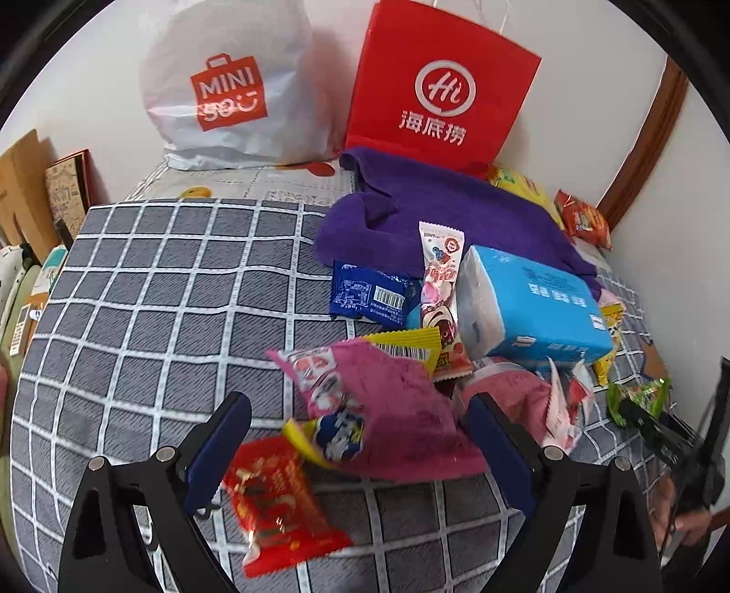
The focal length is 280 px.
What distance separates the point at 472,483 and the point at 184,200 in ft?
1.128

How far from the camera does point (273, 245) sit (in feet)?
0.740

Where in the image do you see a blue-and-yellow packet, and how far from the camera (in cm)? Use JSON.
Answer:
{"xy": [332, 438], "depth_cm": 11.4}

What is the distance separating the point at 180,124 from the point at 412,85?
0.300 m

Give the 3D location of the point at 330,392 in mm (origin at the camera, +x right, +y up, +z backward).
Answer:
(-13, -33, -118)

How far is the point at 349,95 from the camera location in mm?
328

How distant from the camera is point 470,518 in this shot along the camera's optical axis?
128mm

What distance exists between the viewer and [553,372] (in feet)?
0.485

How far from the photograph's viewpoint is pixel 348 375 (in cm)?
11.7

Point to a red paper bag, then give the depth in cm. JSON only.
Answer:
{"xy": [437, 86], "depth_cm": 26.3}

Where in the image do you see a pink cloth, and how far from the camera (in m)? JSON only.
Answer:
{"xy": [402, 419], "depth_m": 0.110}

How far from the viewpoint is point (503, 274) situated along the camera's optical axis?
0.183m

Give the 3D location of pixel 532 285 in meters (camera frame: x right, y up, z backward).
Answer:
(0.131, 0.024, -0.184)

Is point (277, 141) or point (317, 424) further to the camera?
point (277, 141)

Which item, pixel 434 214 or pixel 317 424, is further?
pixel 434 214

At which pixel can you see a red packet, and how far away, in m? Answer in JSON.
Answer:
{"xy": [273, 497], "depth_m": 0.104}

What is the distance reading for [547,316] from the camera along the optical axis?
17.1cm

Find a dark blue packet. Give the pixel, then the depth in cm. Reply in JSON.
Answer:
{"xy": [369, 294], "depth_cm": 20.1}

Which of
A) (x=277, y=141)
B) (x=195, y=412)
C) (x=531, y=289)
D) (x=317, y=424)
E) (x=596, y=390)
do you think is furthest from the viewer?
(x=277, y=141)

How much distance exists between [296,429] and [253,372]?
6.3 centimetres

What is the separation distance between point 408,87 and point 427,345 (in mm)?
330

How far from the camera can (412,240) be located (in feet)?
0.698

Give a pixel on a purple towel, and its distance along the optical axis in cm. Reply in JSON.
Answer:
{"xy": [456, 214], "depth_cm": 33.2}
